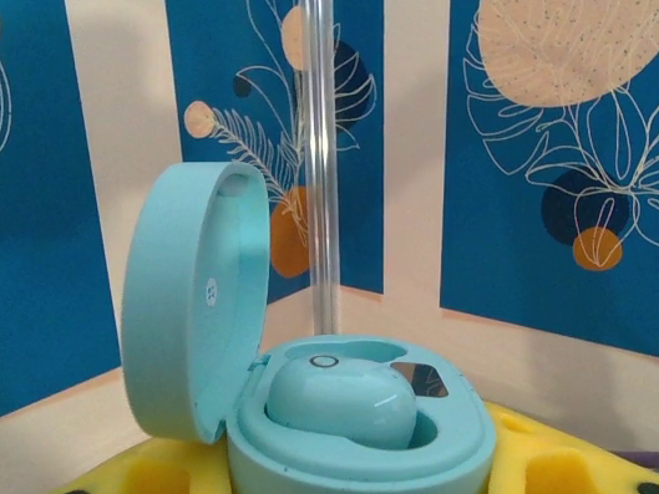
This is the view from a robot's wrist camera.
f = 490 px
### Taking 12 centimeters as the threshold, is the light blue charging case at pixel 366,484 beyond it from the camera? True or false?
false

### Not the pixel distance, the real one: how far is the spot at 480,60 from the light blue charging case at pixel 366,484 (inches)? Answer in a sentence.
The Euclidean distance from the spot at 480,60 to the light blue charging case at pixel 366,484 measures 29 inches.

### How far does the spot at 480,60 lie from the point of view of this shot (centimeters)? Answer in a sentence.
In camera coordinates, the spot at 480,60 has a depth of 69 centimeters.

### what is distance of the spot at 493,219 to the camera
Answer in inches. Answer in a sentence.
The depth of the spot at 493,219 is 28 inches.

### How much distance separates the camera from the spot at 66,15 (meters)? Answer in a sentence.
The depth of the spot at 66,15 is 0.54 meters.

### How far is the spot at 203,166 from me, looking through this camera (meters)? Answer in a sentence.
The distance from the camera to the spot at 203,166 is 0.07 meters.

